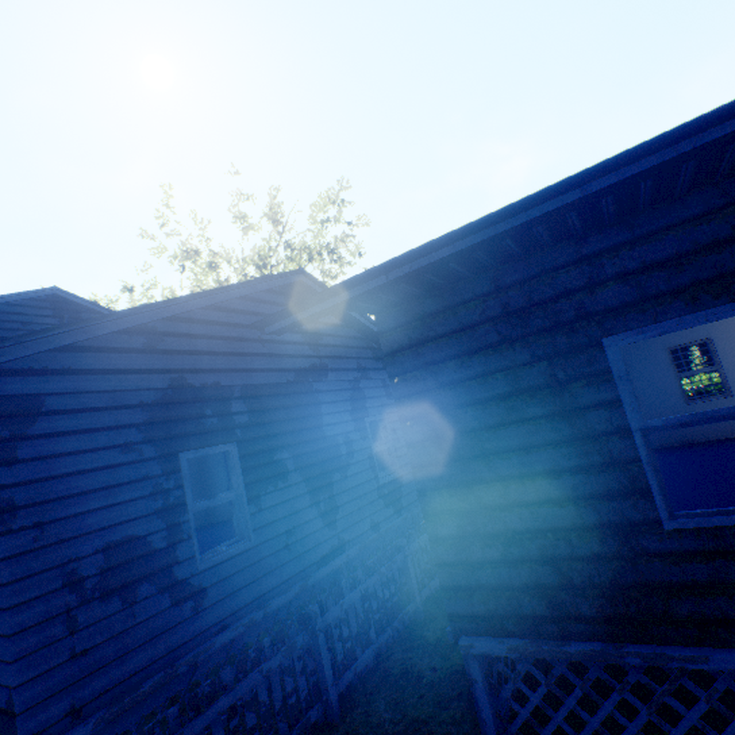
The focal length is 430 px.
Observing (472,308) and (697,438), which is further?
(697,438)

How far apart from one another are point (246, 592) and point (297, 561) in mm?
1161

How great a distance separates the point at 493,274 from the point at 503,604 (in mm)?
3154

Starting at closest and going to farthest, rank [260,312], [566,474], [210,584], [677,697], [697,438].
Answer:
[566,474], [677,697], [210,584], [260,312], [697,438]

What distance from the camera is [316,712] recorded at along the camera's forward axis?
510 cm

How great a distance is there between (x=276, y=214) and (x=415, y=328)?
90.1 ft

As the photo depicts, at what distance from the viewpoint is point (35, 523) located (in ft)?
14.7

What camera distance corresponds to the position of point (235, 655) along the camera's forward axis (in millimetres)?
7615

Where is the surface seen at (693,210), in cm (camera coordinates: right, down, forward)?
(255, -123, 341)

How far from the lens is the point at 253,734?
4419mm

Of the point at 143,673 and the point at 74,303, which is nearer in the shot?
the point at 143,673

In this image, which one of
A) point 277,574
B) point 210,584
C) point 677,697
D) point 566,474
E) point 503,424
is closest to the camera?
point 566,474

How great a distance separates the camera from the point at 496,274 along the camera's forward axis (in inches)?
165

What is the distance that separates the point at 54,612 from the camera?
443 cm

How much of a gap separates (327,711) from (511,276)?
18.0ft

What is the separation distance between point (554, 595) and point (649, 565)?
2.73 ft

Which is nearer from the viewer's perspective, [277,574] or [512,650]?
[512,650]

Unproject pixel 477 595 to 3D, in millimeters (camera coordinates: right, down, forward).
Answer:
(1077, 2230, 4301)

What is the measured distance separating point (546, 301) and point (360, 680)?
5.58m

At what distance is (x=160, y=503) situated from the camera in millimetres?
5646

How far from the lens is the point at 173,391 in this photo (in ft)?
20.5

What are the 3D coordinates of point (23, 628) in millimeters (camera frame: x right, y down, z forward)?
(-3351, 2543, 4189)

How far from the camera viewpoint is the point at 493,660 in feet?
14.1
